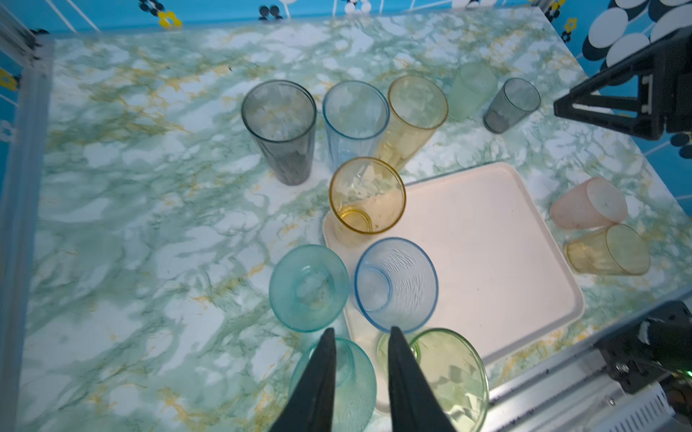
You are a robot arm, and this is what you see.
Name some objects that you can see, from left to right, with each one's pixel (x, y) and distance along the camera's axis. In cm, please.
beige tray: [506, 284]; 40.1 cm
pink plastic cup: [596, 202]; 38.1 cm
amber plastic cup: [615, 249]; 36.1 cm

